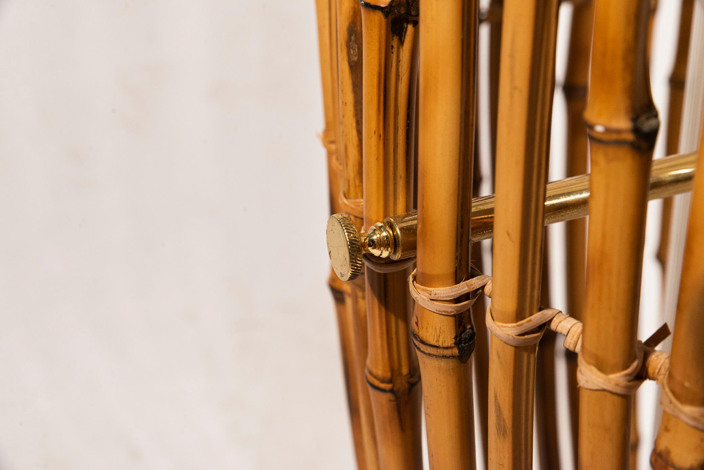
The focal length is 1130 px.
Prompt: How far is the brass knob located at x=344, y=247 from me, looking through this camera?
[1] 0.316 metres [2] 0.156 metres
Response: 1

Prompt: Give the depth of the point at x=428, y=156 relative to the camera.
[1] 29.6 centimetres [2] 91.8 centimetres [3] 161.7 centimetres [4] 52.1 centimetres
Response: 1

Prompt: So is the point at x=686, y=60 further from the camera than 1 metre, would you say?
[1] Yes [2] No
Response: 2

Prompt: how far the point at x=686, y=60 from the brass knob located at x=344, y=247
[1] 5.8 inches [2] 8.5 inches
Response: 2

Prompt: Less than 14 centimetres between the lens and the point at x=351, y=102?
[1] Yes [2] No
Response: 2

